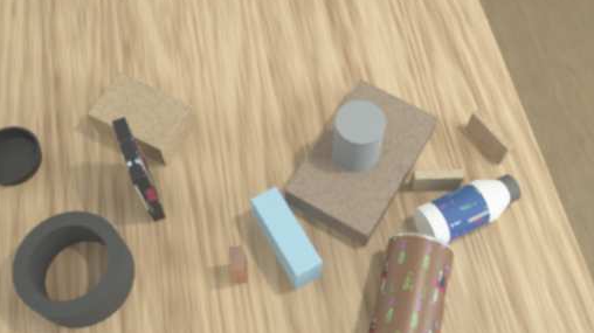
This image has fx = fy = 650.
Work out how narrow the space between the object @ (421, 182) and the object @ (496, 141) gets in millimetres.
52 mm.

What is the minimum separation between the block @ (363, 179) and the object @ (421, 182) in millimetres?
6 mm.

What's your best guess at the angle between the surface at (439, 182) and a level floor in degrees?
88 degrees.

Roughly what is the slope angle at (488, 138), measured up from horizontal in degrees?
89 degrees.

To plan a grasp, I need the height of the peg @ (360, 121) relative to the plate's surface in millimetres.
65 mm.

